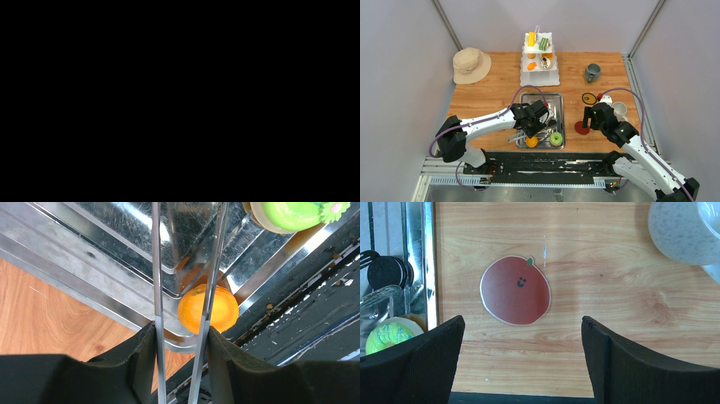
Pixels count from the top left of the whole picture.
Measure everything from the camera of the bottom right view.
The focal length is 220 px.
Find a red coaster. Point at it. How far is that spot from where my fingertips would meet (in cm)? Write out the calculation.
Where the fingertips would meet: pixel (522, 322), depth ≈ 14.9 cm
Red coaster: pixel (515, 291), depth ≈ 26.6 cm
Forward = object depth - fingertip depth = 26.6 - 14.9 = 11.7 cm
Right of the fingertips ≈ -1.3 cm
Down from the fingertips ≈ -2.3 cm
Distance = sqrt(forward^2 + right^2 + down^2) = sqrt(11.7^2 + (-1.3)^2 + (-2.3)^2) = 12.0 cm
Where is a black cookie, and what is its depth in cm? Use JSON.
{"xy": [384, 272], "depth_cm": 26.9}
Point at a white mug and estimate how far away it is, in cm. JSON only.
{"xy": [684, 224], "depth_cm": 17.6}
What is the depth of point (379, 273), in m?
0.269
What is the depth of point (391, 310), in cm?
28.1
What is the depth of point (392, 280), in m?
0.270
